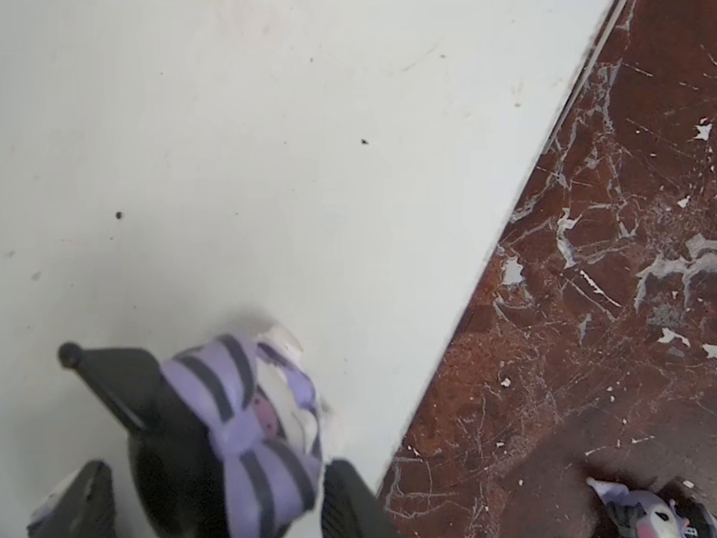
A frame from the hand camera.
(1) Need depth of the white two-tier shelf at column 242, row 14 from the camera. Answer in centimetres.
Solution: 14.2
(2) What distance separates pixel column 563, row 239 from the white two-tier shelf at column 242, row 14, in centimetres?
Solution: 36.2
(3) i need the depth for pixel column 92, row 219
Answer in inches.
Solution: 5.7
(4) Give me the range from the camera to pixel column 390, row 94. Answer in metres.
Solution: 0.134
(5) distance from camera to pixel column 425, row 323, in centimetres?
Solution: 12.9
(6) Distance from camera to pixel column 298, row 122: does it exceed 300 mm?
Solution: no
